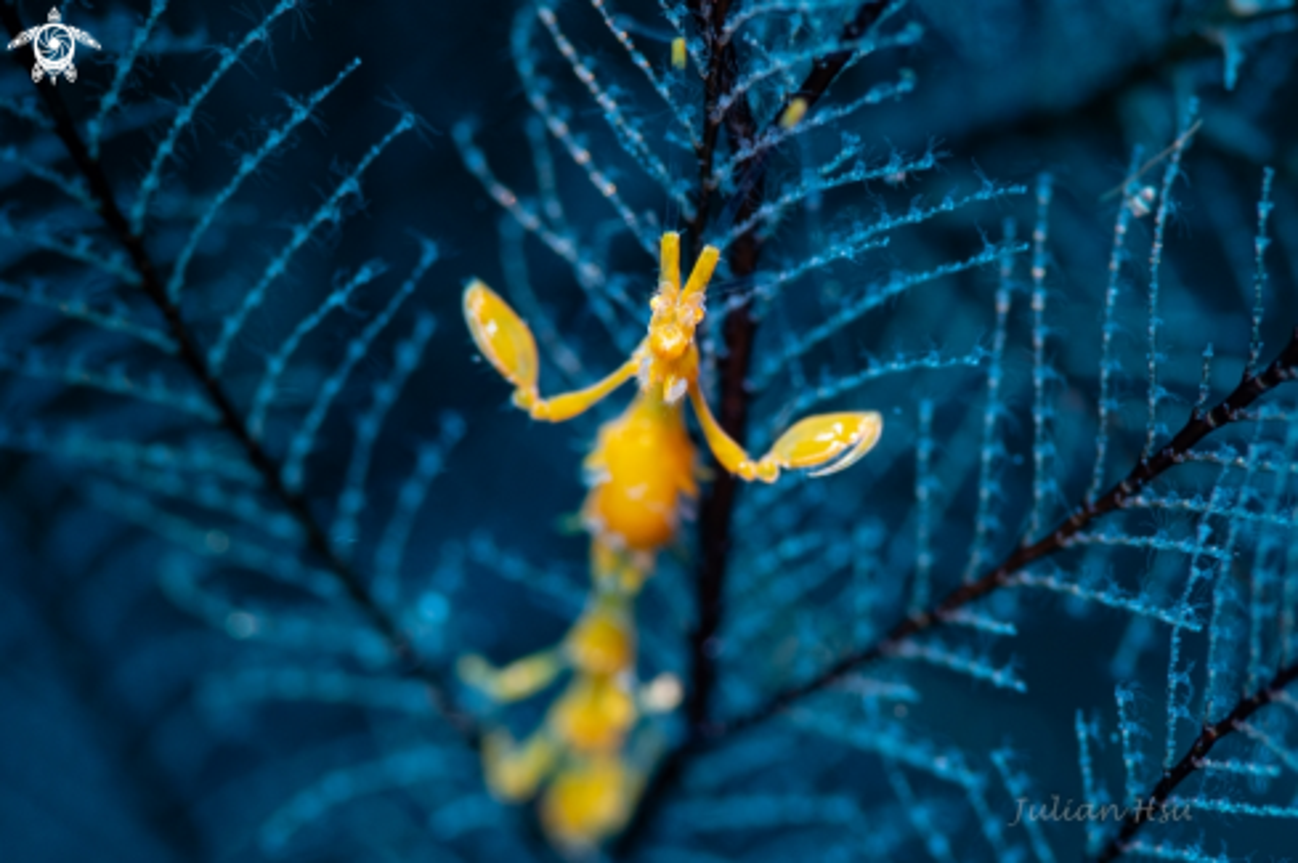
From where this photo was taken, how far away is the yellow skeleton shrimp at <625, 548>? Measure in meters. Around 0.024 m
